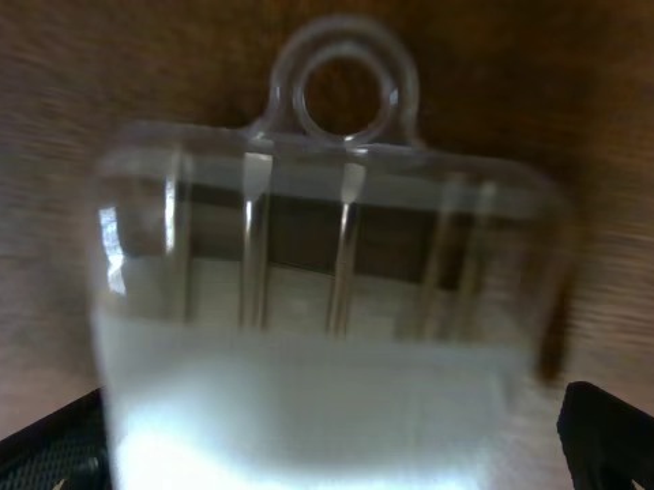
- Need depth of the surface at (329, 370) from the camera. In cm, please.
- Somewhere near 9.8 cm.
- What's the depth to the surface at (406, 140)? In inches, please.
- Roughly 3.3 in.
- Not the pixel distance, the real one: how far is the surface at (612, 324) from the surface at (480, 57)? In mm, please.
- Close to 69 mm.
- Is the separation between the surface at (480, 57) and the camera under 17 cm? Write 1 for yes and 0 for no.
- 1
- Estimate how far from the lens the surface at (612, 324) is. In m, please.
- I'd say 0.100 m.
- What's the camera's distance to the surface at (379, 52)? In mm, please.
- The surface at (379, 52) sits about 79 mm away.
